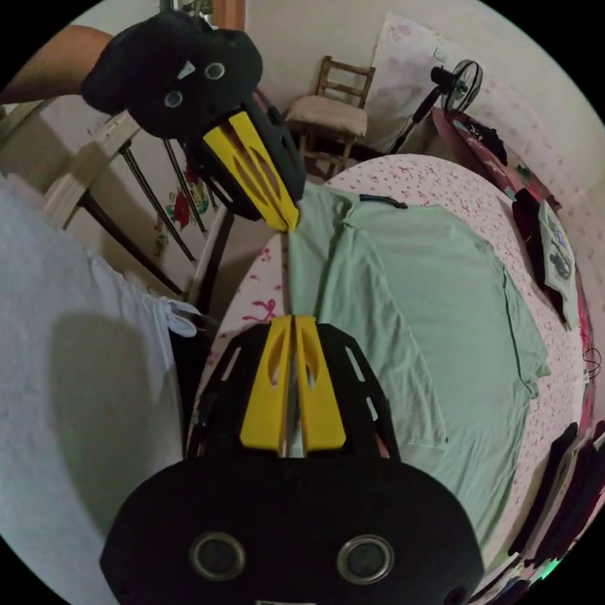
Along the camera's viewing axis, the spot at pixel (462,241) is 271 millimetres out.
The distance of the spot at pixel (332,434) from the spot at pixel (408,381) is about 165 millimetres.
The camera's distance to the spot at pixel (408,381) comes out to 185 millimetres.
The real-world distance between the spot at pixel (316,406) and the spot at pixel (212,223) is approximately 839 millimetres.
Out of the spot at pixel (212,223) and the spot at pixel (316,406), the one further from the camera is the spot at pixel (212,223).
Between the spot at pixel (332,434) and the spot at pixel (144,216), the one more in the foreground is the spot at pixel (332,434).
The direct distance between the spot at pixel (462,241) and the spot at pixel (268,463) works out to 379 millimetres.
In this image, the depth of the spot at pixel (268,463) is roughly 44 millimetres.
